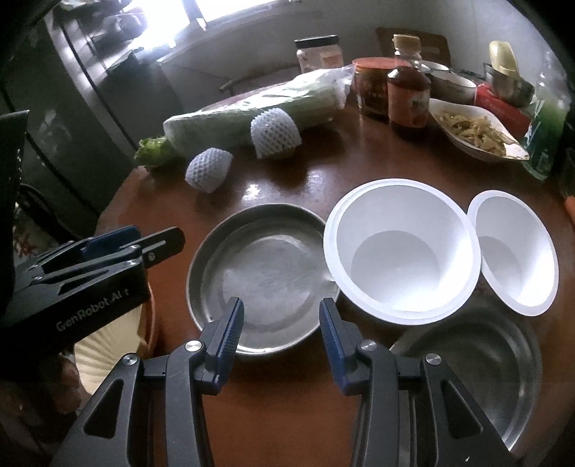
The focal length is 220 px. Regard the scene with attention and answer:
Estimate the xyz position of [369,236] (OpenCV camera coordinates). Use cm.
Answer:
(7.7, -0.8, 18.9)

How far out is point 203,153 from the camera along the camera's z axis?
263mm

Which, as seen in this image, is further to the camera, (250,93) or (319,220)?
(250,93)

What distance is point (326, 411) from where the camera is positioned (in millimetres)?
126

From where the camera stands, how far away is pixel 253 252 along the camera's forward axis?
0.705 ft

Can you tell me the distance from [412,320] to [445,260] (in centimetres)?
7.4

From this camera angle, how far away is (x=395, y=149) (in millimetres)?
249

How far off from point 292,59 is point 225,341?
1326mm

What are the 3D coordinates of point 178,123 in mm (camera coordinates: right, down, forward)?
(-170, -197, 291)

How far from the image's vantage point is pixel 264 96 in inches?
11.07

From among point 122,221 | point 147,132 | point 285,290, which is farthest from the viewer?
point 147,132

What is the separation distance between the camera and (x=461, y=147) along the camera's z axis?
0.207 m

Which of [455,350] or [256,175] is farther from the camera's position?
[256,175]

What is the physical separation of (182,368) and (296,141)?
0.258 m

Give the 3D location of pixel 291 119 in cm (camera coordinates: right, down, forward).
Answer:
(1.0, -15.8, 24.5)

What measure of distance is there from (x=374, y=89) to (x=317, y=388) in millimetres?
381

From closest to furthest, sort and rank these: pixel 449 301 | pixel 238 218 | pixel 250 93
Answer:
1. pixel 449 301
2. pixel 238 218
3. pixel 250 93

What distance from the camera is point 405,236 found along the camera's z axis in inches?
6.94

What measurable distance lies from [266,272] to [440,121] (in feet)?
1.087

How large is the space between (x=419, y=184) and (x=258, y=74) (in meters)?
1.178

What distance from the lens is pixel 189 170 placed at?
26.1 centimetres

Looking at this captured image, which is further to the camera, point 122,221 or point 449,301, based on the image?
point 122,221

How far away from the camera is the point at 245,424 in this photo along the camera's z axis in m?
0.132
